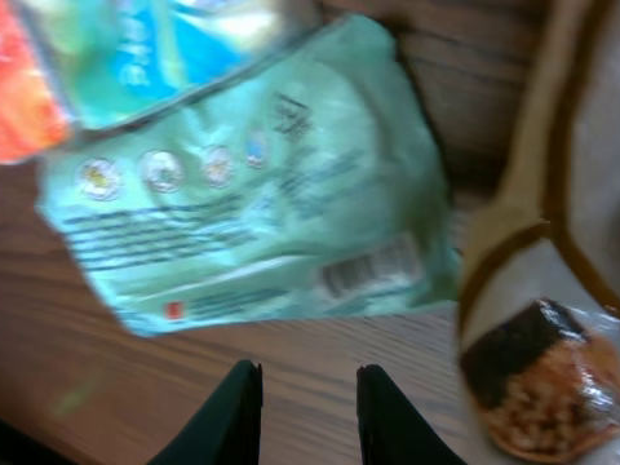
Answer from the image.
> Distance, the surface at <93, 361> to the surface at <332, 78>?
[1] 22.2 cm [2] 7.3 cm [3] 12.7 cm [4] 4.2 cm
1
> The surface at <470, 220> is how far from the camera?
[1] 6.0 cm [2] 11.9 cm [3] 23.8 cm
2
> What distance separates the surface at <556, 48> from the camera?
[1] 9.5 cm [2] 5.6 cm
1
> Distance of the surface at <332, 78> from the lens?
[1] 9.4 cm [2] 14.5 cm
1
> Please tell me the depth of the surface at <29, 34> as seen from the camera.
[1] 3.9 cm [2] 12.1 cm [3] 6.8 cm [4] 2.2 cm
2
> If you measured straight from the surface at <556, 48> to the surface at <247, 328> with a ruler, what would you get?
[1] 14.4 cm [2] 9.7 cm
1
